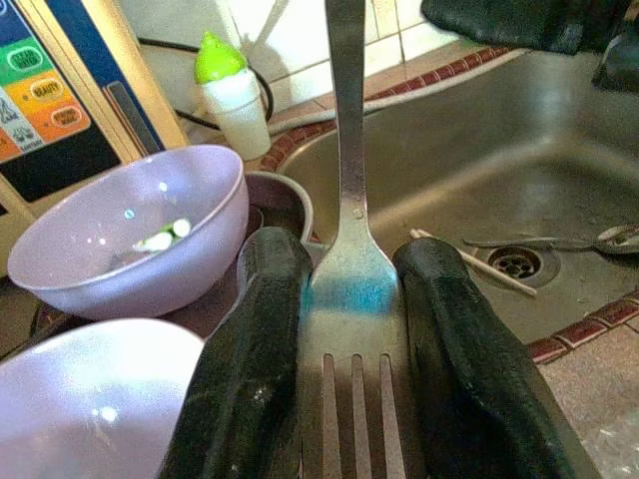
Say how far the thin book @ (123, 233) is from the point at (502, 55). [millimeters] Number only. No thin book in view.
Where in the image do you see a sink drain, and how far from the camera (in millimeters)? (514, 261), 438 mm
Check which of the flat stainless-steel fork @ (344, 211) and the point at (478, 166) is farther from the camera. point at (478, 166)
Tell me how far into the scene the point at (125, 243) sits, measured from the camera. [millimeters] Number only. 262
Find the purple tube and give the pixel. Not in frame.
